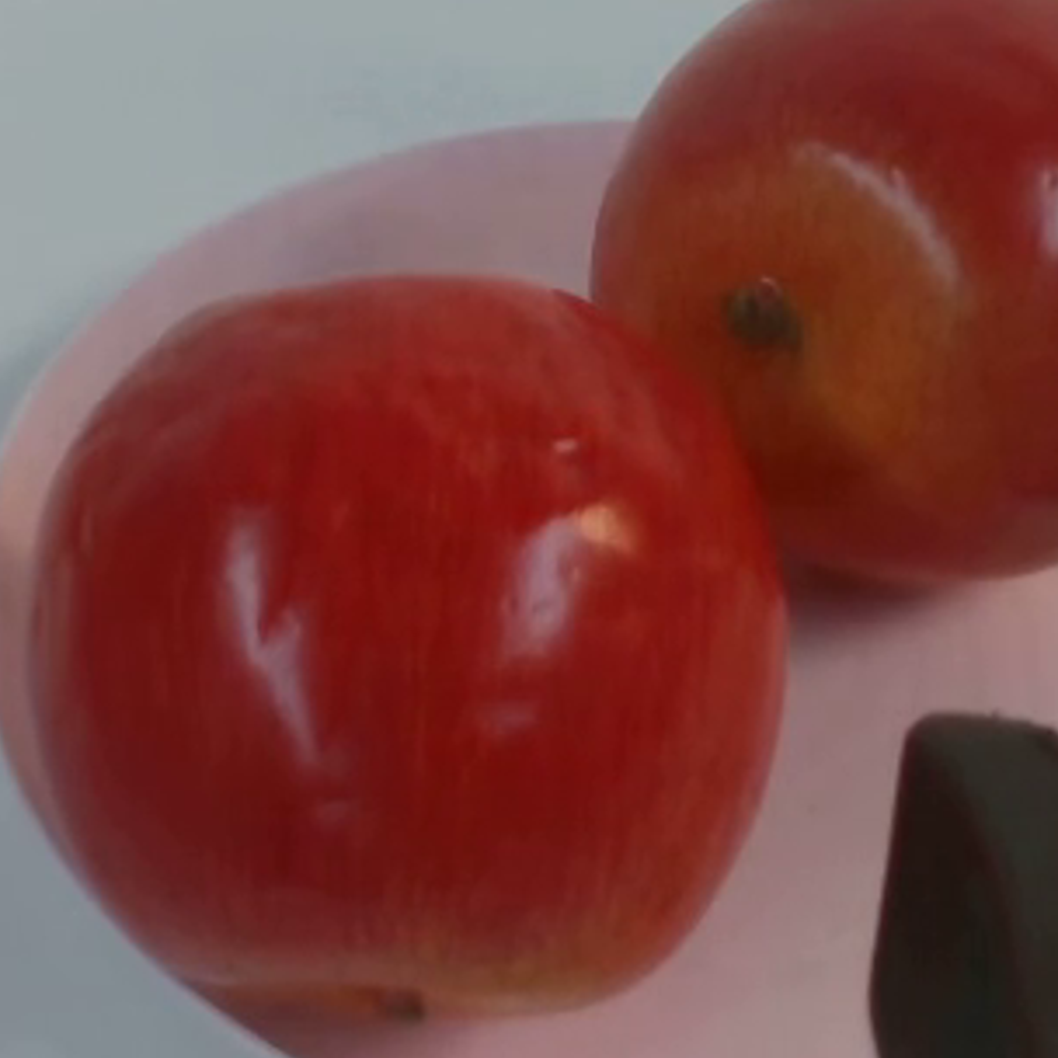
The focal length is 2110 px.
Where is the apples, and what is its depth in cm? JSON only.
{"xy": [408, 628], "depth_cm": 19.1}
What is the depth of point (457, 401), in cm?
19.8
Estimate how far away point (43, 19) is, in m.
0.405
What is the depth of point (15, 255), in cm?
35.1
